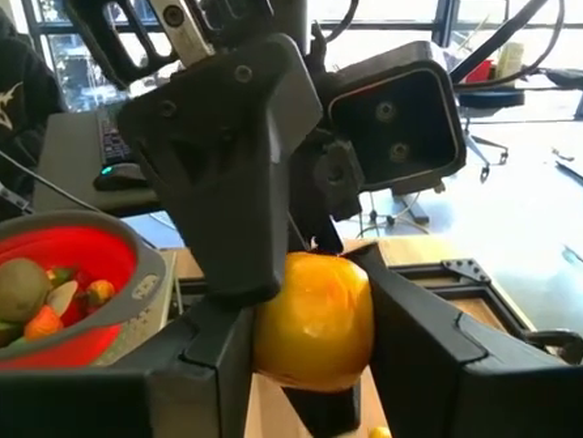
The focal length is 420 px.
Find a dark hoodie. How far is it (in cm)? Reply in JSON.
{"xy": [4, 83], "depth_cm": 131.3}
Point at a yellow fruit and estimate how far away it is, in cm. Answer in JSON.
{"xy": [314, 320], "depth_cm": 8.0}
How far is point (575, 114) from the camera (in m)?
3.718
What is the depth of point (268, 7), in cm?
13.6
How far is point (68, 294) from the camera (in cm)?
40.7
